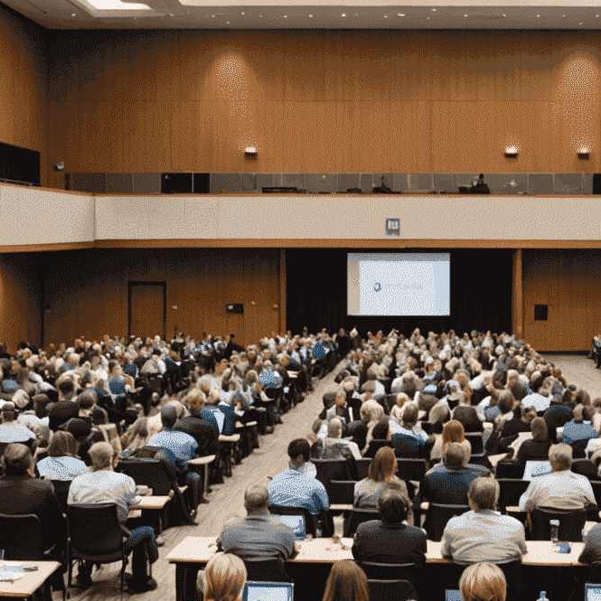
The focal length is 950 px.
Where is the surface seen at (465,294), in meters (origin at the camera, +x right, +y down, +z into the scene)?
(4.59, -0.16, 25.85)

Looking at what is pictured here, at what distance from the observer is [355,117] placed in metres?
25.0

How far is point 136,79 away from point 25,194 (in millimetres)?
6020

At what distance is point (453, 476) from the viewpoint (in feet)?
24.8

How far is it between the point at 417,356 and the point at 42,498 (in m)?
11.0

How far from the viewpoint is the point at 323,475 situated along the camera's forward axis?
8864 mm

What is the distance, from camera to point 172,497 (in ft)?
31.5

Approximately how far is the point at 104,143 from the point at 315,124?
5.62 m

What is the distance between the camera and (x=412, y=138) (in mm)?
24887

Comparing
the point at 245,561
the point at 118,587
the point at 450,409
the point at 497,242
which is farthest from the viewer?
the point at 497,242

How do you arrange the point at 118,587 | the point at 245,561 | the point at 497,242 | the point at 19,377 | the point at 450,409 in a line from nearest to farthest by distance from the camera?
the point at 245,561
the point at 118,587
the point at 450,409
the point at 19,377
the point at 497,242

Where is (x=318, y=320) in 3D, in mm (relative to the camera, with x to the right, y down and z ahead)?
(538, 563, 26113)

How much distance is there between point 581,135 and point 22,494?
66.8 ft

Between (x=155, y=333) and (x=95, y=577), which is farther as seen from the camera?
(x=155, y=333)

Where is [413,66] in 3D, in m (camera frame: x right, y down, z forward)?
(3.00, -6.12, 24.84)

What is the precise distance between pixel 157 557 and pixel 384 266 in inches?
669

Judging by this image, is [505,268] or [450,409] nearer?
[450,409]

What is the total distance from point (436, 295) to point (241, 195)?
5745mm

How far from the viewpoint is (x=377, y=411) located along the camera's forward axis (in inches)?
440

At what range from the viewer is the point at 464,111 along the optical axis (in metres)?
24.7

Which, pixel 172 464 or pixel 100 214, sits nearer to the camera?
pixel 172 464

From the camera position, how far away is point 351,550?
6.46 m

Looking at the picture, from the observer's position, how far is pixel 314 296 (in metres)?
26.1
